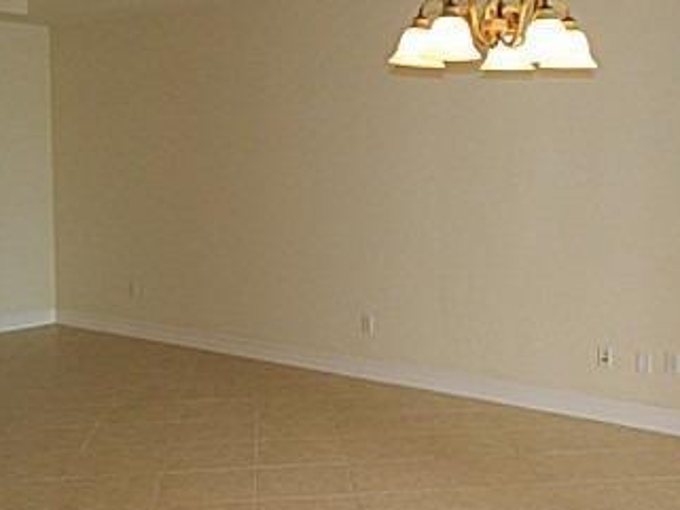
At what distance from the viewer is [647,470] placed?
419 cm

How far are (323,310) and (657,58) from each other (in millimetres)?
2789

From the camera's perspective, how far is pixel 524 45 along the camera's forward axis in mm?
2430

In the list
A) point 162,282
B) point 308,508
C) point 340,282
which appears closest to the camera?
point 308,508

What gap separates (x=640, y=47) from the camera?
15.1ft

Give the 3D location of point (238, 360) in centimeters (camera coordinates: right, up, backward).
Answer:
(-71, -75, -659)

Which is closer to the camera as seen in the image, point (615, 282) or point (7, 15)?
point (615, 282)

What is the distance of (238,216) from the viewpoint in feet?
21.7

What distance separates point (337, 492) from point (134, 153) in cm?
396

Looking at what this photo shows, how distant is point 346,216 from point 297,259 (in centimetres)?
54

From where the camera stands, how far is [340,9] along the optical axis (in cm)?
582

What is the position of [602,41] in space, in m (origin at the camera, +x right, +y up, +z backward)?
(1.41, 1.15, -4.73)

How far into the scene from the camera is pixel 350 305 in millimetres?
6042

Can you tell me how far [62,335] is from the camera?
24.6 ft

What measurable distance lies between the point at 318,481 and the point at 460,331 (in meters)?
1.61

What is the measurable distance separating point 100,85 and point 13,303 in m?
1.93

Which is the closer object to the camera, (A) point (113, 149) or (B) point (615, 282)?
(B) point (615, 282)

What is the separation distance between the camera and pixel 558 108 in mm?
4935

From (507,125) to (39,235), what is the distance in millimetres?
4418

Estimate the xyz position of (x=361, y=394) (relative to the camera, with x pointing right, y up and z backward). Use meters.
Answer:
(0.14, -0.86, -5.65)

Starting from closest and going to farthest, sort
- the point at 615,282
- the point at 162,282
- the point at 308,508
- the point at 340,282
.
the point at 308,508 < the point at 615,282 < the point at 340,282 < the point at 162,282

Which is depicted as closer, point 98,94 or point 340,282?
point 340,282

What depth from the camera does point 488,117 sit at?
17.1 ft
